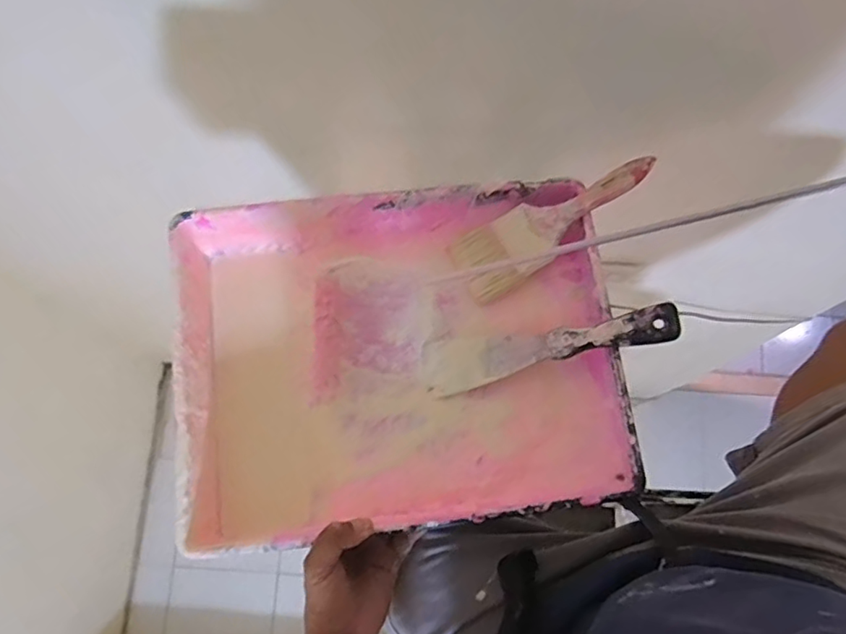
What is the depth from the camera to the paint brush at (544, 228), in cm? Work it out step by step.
Edges: (452, 266), (655, 158)
Real size parallel to the image plane: about 19.6 cm
Size in pixels = sqrt((655 - 452)^2 + (266 - 158)^2) = 230 px
Focal length: about 580 px
Distance from the camera = focal length * real size / size in pixels = 580 * 19.6 / 230 = 49.4 cm
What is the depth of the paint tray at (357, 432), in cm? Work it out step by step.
Edges: (173, 405), (619, 354)
Real size parallel to the image plane: about 38.4 cm
Size in pixels = sqrt((619 - 173)^2 + (405 - 354)^2) = 449 px
Distance from the camera = focal length * real size / size in pixels = 580 * 38.4 / 449 = 49.6 cm
